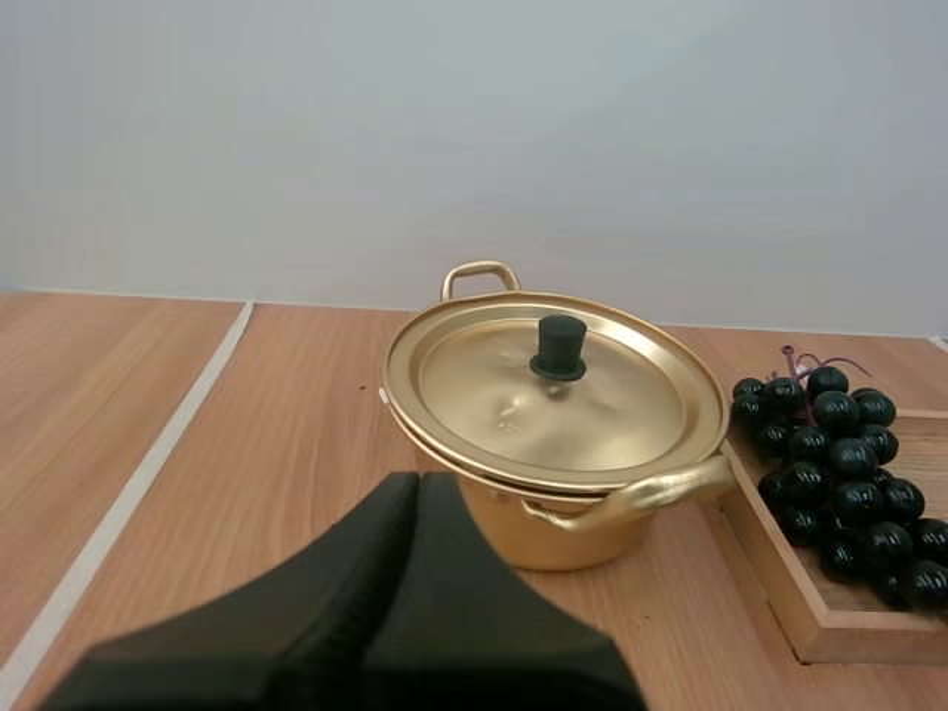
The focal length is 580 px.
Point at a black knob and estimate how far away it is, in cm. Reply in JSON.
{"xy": [557, 362], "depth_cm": 28.1}
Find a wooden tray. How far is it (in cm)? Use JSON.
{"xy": [831, 621], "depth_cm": 23.9}
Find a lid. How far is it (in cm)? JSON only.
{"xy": [587, 403], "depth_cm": 27.2}
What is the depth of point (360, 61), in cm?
40.0
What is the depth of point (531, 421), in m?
0.261
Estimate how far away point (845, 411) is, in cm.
29.8
